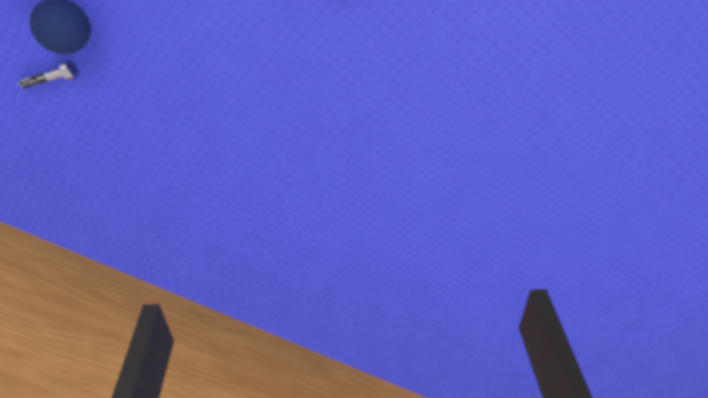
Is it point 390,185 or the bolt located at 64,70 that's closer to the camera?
The closer one is the bolt located at 64,70.

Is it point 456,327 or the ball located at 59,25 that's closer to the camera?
The closer one is the ball located at 59,25.

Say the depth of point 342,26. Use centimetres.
Roughly 41.3 cm.

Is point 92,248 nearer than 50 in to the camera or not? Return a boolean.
true

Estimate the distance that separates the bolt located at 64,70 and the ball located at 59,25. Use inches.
My estimate is 2.3 in.

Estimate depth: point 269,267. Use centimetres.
Somewhere near 61.1 cm.

